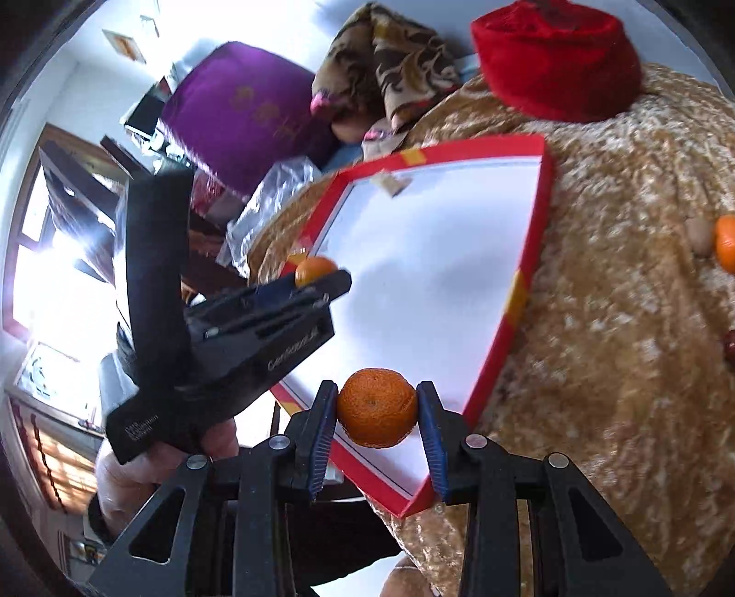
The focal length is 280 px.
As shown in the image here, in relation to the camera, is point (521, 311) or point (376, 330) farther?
point (376, 330)

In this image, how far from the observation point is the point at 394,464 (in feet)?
0.545

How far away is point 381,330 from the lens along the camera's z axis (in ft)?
0.710

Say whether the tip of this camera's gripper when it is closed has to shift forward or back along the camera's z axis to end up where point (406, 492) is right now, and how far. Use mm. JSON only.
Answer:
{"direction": "forward", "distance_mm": 22}

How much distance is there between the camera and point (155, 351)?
79 millimetres

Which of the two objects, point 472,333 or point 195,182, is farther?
point 195,182

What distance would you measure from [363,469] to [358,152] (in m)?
0.437

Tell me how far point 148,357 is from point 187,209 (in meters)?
0.056

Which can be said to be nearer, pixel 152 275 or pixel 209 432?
pixel 152 275

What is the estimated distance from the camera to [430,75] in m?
0.264

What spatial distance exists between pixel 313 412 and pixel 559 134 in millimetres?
263

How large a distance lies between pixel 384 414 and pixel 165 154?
1375mm

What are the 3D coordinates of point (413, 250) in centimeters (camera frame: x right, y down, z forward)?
(3.1, -5.2, 22.5)

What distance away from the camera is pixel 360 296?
0.811ft

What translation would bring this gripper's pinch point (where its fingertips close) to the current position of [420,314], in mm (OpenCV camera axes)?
(31, -37, 68)

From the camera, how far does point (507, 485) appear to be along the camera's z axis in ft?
0.189

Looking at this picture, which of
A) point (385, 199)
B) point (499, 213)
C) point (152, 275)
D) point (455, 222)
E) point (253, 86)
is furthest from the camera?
point (253, 86)

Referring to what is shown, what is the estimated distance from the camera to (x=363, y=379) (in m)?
0.113

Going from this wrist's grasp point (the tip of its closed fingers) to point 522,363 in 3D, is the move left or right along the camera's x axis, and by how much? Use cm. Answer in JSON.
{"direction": "right", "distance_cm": 8.2}

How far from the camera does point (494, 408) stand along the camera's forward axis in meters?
0.142

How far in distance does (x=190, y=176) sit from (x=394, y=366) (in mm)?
168

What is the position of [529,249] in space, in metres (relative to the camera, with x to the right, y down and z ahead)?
(0.085, -0.036, 0.137)

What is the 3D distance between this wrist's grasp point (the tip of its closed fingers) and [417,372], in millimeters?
59

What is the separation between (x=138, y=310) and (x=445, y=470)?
0.112 m

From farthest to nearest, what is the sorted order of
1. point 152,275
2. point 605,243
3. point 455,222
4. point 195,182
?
point 195,182, point 455,222, point 605,243, point 152,275

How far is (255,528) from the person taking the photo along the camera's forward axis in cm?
4.4

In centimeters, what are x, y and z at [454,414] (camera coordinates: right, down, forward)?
(2.8, 3.6, 9.4)
